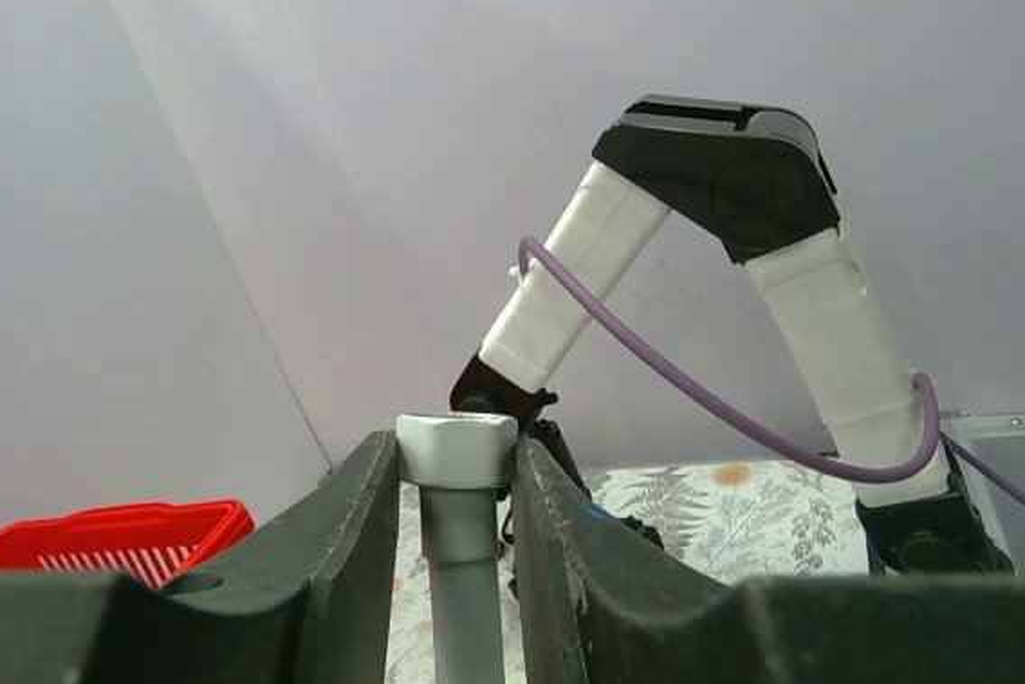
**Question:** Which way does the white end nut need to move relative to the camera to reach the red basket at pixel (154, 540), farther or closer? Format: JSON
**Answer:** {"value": "farther"}

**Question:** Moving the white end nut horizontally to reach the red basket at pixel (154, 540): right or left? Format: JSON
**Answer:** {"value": "left"}

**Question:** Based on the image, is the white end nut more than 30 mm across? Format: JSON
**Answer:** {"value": false}

